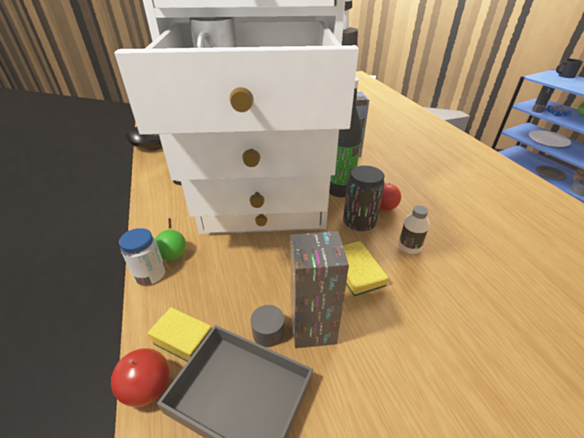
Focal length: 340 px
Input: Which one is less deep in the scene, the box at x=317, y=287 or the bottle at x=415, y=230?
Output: The box is in front.
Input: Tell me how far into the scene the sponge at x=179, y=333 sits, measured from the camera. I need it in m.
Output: Approximately 0.558 m.
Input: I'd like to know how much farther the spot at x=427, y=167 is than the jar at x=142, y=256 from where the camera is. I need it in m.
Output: Roughly 0.408 m.
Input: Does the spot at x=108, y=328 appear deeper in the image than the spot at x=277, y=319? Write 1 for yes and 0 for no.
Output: 1
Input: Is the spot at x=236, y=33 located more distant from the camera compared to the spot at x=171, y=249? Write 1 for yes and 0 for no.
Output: 0
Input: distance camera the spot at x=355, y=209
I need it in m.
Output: Approximately 0.769 m.
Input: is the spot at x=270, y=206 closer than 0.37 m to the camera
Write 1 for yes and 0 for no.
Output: 0
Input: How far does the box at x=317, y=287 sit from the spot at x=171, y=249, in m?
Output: It comes to 0.362 m.
